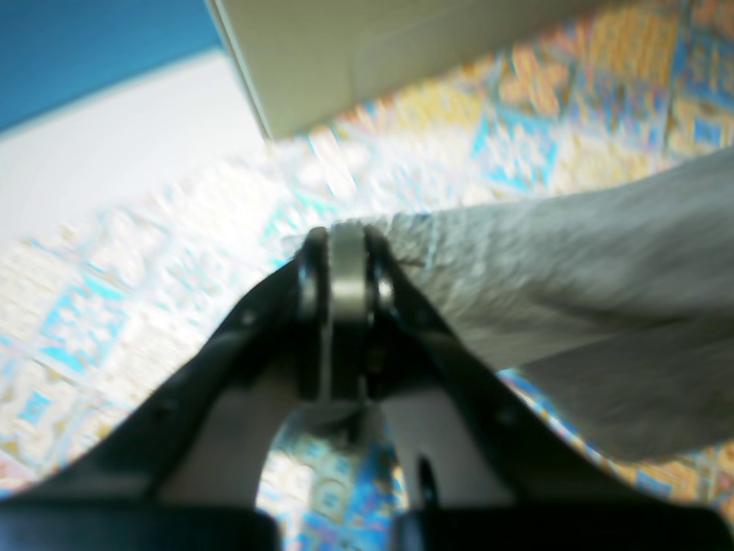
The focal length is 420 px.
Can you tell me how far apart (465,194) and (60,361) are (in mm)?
453

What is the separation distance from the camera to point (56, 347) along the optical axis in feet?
1.363

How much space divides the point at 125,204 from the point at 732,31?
0.677m

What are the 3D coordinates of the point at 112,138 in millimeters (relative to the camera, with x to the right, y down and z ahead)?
(-313, -168, 492)

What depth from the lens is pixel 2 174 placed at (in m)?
0.491

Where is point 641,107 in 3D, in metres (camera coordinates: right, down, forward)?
(0.274, -0.168, 0.431)

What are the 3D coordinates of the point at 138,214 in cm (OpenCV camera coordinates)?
(-26.1, -6.9, 45.8)

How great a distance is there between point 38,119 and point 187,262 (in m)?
0.309

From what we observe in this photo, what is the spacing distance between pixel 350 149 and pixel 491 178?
15.2 cm

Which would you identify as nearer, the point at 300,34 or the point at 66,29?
the point at 300,34

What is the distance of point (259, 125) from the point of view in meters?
0.449

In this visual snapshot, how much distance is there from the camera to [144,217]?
45.6cm

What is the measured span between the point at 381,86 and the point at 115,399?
0.428 meters

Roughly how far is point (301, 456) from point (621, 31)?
1.792 ft

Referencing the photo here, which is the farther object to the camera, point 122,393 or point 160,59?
point 160,59

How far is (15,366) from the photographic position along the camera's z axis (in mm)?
411

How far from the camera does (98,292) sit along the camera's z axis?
17.00 inches

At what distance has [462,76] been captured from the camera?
46.6 centimetres

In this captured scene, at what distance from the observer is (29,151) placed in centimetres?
49.8

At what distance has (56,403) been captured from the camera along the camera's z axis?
39.5 cm

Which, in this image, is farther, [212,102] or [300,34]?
[212,102]
